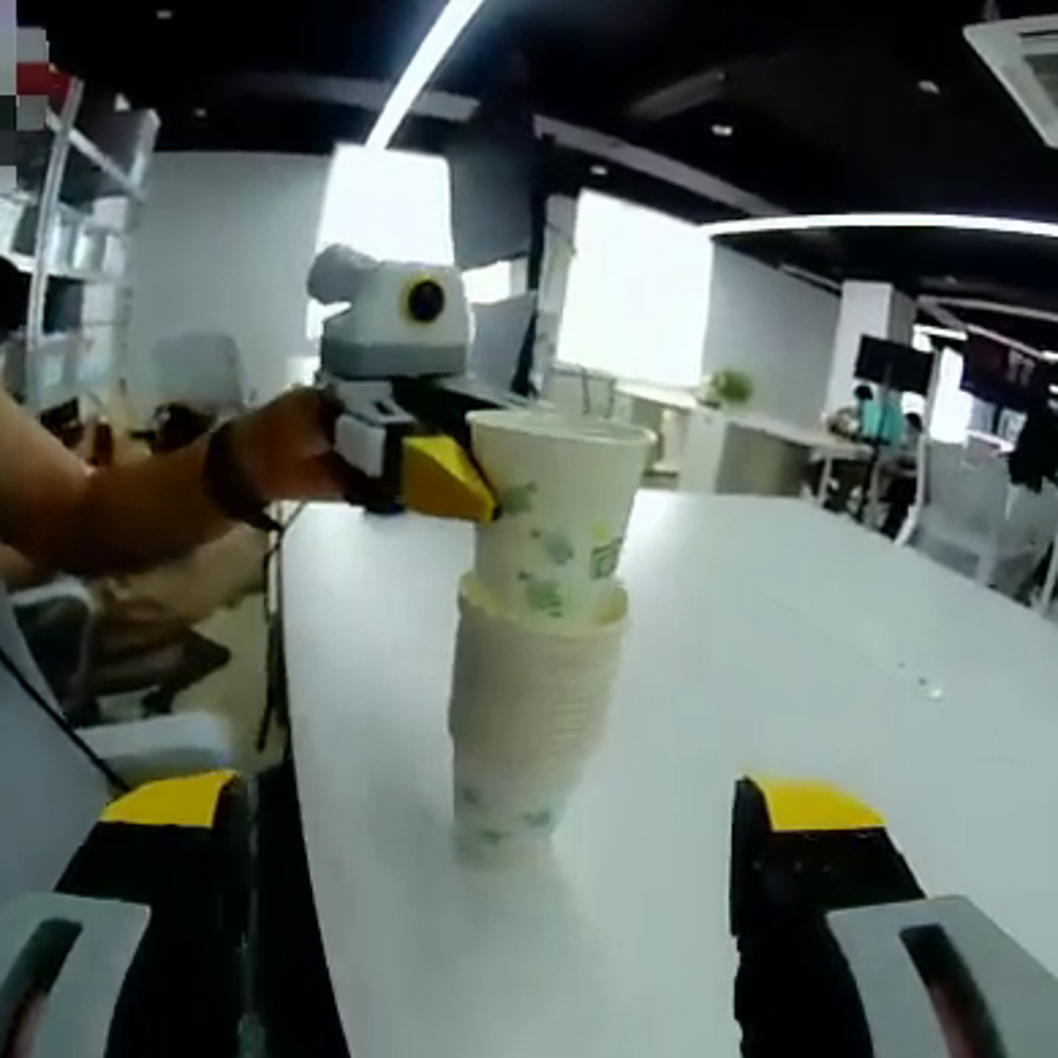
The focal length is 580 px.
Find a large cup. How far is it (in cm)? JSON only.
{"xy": [529, 697], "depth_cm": 20.9}
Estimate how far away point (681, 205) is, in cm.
504.1
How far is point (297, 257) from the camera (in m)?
4.483
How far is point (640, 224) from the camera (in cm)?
526.8
